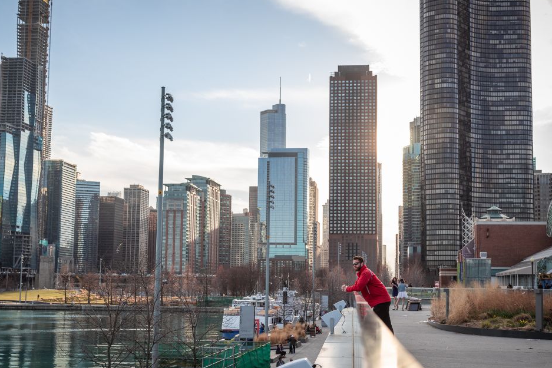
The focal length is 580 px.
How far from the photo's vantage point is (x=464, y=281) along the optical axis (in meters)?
42.9

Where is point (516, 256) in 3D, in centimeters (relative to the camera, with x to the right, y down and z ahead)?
(3055, 920, 7424)

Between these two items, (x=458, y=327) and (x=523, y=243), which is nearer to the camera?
(x=458, y=327)

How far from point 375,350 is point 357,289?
266 inches

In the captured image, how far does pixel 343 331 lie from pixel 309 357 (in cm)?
2753

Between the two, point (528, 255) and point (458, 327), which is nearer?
point (458, 327)

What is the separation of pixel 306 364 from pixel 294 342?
3677 cm

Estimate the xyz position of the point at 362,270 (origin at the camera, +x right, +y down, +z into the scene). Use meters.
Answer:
(1.62, 1.62, 10.95)

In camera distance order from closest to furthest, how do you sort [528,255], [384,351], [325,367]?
[384,351] < [325,367] < [528,255]

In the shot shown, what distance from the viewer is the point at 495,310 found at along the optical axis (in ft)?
80.6

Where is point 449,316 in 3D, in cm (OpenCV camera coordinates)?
(745, 568, 2503)

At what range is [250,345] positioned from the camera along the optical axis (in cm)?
3876

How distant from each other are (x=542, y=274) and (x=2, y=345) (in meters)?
54.5

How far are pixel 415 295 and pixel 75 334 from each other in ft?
136

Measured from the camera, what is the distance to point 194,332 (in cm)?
3579

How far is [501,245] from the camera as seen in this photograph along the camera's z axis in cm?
7530

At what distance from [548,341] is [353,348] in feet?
52.2

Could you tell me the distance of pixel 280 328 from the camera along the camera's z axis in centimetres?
6310

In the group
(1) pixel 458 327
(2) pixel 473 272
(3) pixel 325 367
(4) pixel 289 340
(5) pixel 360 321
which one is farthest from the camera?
(2) pixel 473 272

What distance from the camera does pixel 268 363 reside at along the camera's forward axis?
3438 cm

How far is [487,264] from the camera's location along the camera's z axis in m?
51.2

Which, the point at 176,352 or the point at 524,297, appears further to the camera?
the point at 176,352

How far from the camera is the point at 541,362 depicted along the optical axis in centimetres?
1481
